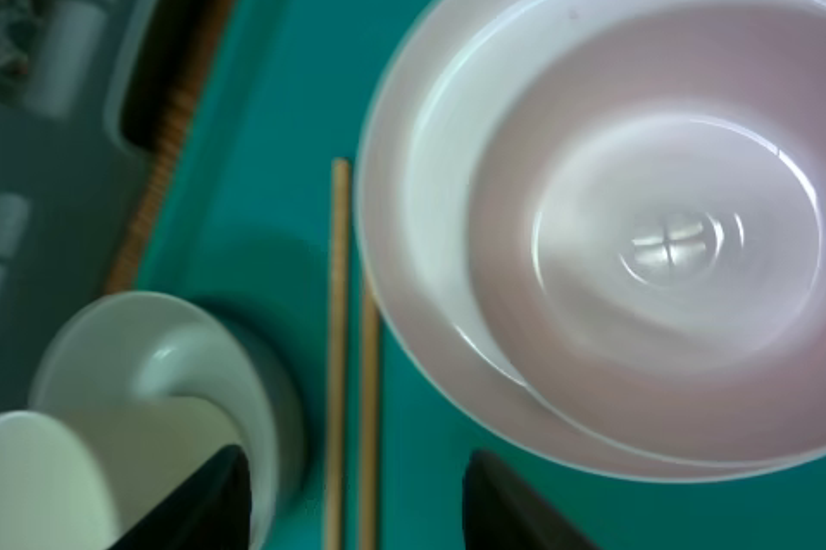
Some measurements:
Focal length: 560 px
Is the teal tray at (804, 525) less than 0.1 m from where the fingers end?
No.

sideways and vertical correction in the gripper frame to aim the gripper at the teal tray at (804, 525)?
0.141 m right, 0.073 m down.

